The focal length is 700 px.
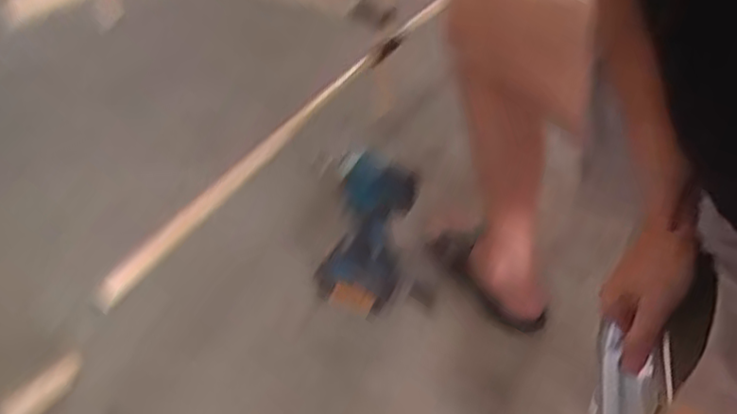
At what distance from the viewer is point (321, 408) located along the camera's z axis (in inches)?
36.83

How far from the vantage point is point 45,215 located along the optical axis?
1.35 m

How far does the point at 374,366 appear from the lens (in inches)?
38.71

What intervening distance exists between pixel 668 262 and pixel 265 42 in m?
1.65

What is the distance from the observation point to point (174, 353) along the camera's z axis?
0.94 metres

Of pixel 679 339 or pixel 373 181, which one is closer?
pixel 679 339

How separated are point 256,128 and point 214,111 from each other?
132mm

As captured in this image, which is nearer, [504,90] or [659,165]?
[659,165]

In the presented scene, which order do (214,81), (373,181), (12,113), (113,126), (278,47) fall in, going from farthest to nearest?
(278,47) → (214,81) → (113,126) → (12,113) → (373,181)

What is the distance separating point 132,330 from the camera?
3.103ft

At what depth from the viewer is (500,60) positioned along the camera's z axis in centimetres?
80.6

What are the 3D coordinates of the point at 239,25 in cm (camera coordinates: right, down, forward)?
(-36.3, -50.9, 197.0)

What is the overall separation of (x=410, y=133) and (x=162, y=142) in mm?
656

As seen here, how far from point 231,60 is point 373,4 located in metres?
0.66

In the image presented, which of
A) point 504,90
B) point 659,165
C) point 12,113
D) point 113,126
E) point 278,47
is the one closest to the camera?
point 659,165

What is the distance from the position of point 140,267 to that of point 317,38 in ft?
4.66

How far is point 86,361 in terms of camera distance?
3.014 ft

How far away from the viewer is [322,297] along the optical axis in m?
1.05

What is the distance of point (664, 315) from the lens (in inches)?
22.11

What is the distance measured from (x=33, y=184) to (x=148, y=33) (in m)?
0.55

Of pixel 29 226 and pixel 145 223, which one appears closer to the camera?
pixel 29 226

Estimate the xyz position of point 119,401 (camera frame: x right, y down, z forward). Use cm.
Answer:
(-31.6, 24.7, 88.9)

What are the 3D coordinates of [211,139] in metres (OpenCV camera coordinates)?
(-0.410, -0.176, 1.822)
